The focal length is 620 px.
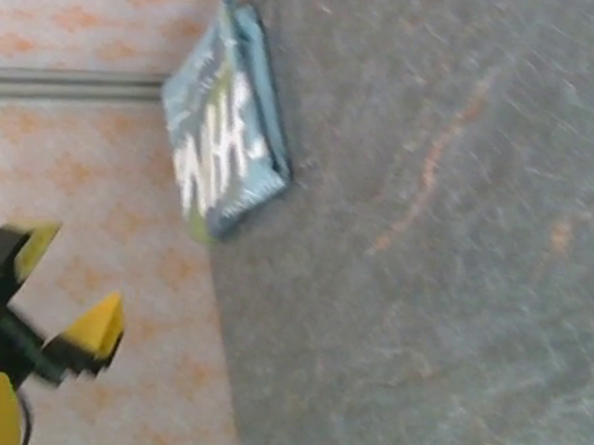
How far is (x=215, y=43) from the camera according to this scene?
675 millimetres

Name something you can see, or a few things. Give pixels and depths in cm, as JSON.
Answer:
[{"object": "t-shirt", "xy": [221, 128], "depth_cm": 66.6}]

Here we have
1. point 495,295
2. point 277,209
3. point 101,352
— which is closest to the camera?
point 495,295

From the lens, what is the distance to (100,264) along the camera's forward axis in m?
0.808

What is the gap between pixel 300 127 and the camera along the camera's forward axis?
1.895 ft

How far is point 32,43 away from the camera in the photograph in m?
0.729

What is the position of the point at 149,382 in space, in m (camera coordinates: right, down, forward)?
(-0.185, 0.200, 0.804)

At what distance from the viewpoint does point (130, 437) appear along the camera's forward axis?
2.553 ft

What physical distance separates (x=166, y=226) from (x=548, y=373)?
0.606 m

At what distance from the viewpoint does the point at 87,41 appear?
748 millimetres

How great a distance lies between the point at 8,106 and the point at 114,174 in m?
0.158

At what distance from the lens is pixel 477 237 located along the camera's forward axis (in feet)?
1.288

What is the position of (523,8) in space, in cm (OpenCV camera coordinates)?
(13.1, -12.3, 34.1)

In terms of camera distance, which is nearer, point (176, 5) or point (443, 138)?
point (443, 138)

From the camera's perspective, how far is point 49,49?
753 mm

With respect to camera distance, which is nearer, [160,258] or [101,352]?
[101,352]

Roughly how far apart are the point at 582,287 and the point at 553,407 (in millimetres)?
75

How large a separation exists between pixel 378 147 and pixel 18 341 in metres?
0.318
